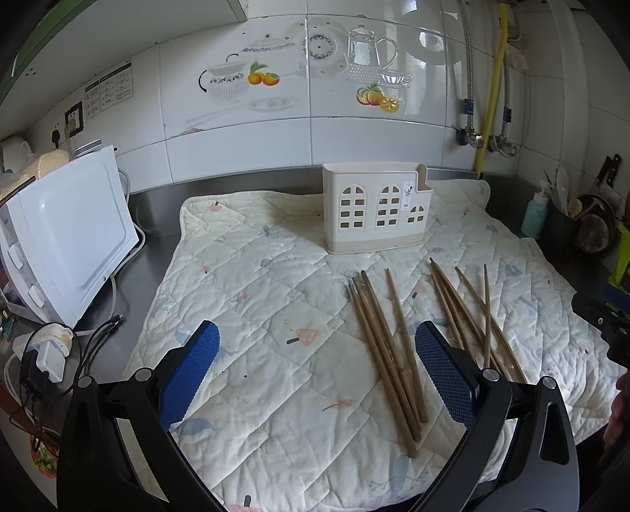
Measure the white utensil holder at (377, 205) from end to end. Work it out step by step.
Physical size ≈ 15.8 cm
Edges: (377, 162), (378, 250)
Size in pixels = sqrt((378 - 377)^2 + (250 - 162)^2) = 88 px
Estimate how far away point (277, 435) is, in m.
0.171
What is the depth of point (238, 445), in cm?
15.9
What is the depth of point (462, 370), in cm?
6.8
